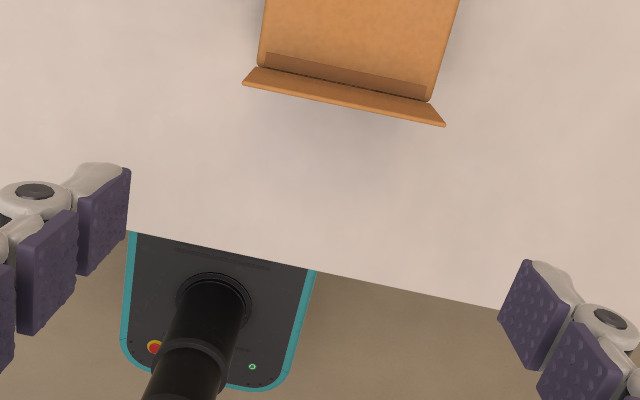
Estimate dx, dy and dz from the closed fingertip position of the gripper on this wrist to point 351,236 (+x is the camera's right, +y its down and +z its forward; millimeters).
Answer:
(39, 33, 491)

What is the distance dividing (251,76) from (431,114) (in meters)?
0.147

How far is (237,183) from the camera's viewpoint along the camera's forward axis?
61.4cm

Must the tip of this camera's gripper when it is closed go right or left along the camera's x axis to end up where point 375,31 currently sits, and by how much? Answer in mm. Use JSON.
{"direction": "right", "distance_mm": 46}

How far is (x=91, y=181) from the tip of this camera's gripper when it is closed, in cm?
6.6

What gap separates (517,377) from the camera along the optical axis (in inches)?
65.90

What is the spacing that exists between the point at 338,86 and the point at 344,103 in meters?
0.056

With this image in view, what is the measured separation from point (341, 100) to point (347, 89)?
48 mm

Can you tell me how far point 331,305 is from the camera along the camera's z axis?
157.4 centimetres

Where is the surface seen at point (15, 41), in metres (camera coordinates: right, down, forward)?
(-0.335, -0.174, 0.552)

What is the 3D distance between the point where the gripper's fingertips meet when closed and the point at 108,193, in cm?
6.1

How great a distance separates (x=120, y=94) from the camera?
0.573 meters

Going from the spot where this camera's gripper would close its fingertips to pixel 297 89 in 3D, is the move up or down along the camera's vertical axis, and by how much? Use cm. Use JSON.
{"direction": "up", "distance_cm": 9.9}

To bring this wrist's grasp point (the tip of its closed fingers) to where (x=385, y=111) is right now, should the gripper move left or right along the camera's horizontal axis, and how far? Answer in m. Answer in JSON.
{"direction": "right", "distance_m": 0.049}

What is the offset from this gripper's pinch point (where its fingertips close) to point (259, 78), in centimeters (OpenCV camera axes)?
(-4.9, -11.0, 24.5)

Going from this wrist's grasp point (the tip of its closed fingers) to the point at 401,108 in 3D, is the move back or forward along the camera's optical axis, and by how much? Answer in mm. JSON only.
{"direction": "forward", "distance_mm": 252}

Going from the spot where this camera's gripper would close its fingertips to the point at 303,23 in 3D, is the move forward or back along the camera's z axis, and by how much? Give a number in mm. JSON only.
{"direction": "forward", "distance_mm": 275}

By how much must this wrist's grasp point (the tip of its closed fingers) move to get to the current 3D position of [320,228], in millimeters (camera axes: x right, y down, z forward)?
(-1, 22, 487)

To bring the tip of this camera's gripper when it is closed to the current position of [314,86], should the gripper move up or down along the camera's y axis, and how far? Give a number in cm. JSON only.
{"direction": "up", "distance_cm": 10.7}

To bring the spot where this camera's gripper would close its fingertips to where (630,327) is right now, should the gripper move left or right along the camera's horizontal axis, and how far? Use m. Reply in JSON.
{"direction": "right", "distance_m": 0.075}
